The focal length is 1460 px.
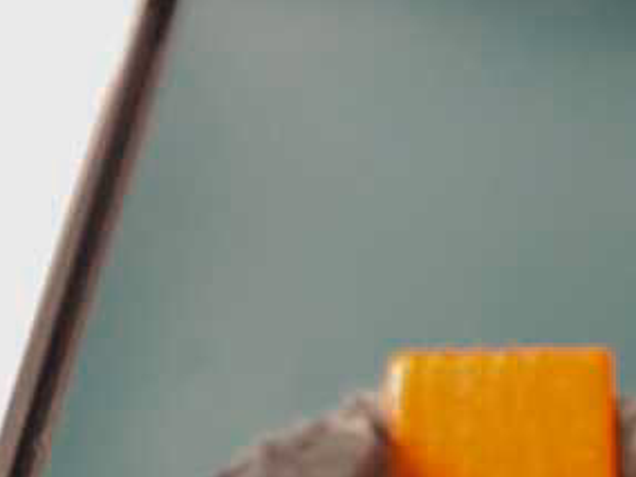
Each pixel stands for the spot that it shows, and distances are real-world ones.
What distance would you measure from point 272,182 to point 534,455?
0.238 m

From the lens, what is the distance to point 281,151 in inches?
14.66

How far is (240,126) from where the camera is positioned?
37.7 centimetres

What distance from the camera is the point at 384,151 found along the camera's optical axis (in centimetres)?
36.8

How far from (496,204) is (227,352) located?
75 mm

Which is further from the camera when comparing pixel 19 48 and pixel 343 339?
pixel 19 48

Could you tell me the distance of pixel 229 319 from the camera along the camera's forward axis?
1.164ft

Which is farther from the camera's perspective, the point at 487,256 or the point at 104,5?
the point at 104,5

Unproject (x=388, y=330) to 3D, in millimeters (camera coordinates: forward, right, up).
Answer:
(347, 17, -22)

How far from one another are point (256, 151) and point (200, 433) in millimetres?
75

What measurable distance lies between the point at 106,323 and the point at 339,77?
86 millimetres

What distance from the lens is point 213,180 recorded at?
37.2 cm

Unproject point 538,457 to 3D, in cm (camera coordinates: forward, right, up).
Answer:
(13.6, 2.1, -2.1)

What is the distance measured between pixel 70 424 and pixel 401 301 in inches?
3.31

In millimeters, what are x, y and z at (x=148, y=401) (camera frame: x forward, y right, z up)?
(349, -40, -39)

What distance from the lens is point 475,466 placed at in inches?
5.37

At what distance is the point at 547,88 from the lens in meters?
0.368

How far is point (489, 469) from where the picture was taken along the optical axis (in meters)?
0.136

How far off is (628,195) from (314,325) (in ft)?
0.270

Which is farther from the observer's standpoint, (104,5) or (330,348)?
(104,5)

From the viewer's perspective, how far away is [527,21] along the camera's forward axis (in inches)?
14.85
